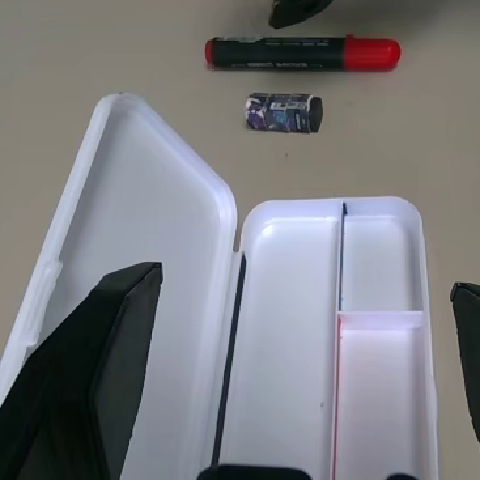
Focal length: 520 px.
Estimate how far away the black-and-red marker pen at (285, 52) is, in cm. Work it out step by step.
Real size: about 12.3 cm
Edge pixels: (205, 52), (400, 52)
Size in pixels = 400 - 205 = 195 px
Depth = focal length * real size / size in pixels = 520 * 12.3 / 195 = 32.8 cm
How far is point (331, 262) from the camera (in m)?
0.247
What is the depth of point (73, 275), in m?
0.175
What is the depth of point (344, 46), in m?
0.309
